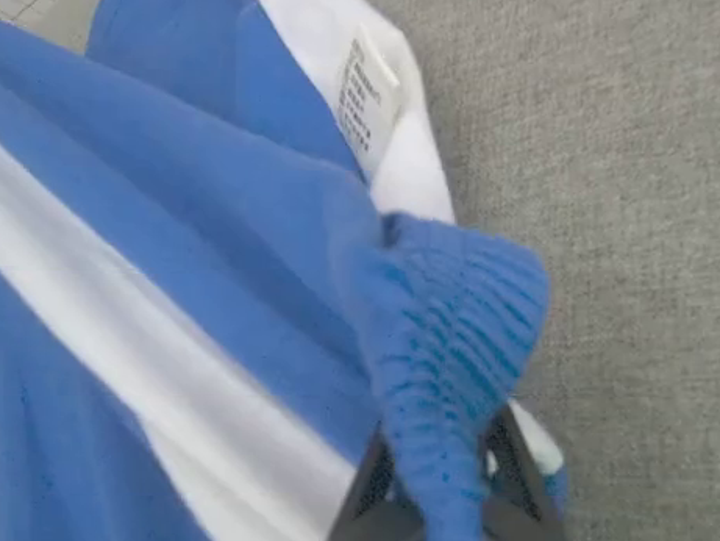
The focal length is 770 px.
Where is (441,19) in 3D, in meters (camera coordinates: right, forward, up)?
(0.020, 0.188, 0.060)

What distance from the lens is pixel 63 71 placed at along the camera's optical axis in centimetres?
21.0

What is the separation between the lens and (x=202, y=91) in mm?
227

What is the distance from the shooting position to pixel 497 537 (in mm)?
74

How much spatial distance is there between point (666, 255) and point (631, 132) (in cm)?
2.6

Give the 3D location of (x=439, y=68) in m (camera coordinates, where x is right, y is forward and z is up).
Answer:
(0.019, 0.183, 0.047)

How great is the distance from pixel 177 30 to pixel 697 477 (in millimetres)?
209

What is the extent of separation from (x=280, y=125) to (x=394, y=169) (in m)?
0.047

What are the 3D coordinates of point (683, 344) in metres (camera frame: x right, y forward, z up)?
(0.052, 0.121, -0.012)

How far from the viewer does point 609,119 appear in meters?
0.144

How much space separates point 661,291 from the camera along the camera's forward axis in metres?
0.126

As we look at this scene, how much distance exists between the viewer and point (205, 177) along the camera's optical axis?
175 mm

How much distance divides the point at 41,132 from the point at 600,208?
136 mm

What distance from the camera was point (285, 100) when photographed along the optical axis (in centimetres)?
18.6

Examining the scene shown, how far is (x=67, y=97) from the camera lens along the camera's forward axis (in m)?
0.204

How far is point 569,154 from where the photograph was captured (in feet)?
0.485
